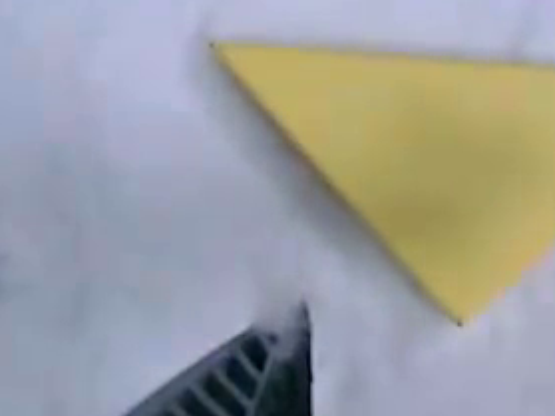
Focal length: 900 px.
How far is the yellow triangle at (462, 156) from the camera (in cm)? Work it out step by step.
True size ≈ 4.1 cm
Endpoints: (451, 315), (469, 62)
Apparent size = √((469 - 451)² + (315 - 62)²) = 254 px
Depth = focal length × true size / apparent size = 900 × 4.1 / 254 = 14.5 cm
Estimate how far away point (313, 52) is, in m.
0.147
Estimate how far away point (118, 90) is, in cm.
15.2
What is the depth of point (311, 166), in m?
0.155
